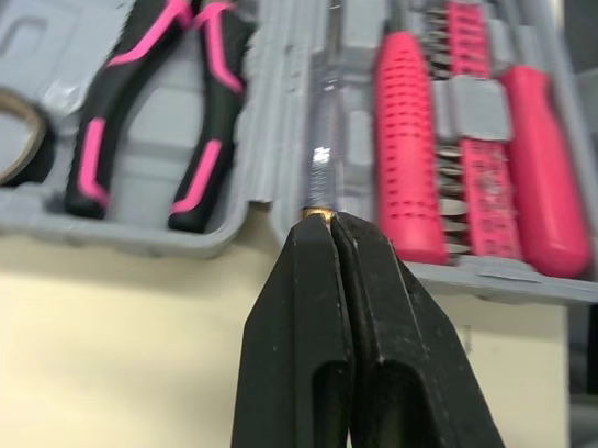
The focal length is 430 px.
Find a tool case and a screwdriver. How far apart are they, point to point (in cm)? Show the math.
Tool case: pixel (31, 20), depth ~ 16.6 cm
Screwdriver: pixel (408, 209), depth ~ 14.8 cm
Offset across the image ~ 15.9 cm
Depth offset = 16.6 - 14.8 = 1.8 cm
Straight-line distance = sqrt(offset across the image**2 + depth offset**2) = sqrt(15.9**2 + 1.8**2) = 16.0 cm
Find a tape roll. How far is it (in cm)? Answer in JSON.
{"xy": [33, 163], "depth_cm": 14.2}
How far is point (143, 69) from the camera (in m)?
0.162
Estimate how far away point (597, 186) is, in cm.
17.1
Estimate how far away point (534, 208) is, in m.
0.157
